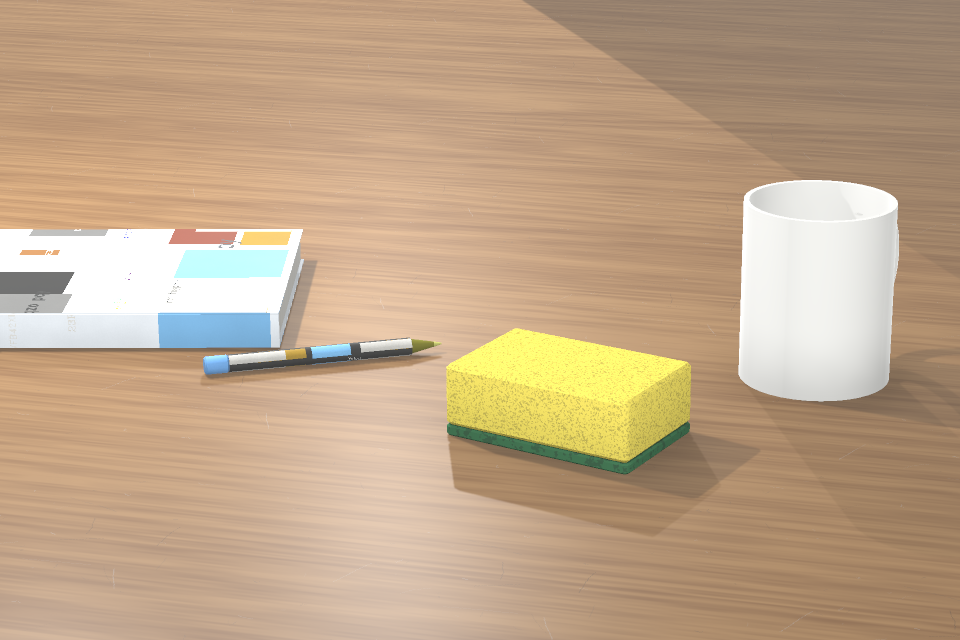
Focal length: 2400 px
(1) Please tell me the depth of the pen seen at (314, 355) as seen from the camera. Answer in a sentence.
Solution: The depth is 1.38 m.
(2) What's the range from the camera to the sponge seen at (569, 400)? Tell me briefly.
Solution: 1.23 m or so.
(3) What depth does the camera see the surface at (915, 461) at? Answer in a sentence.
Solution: That's 1.24 m.
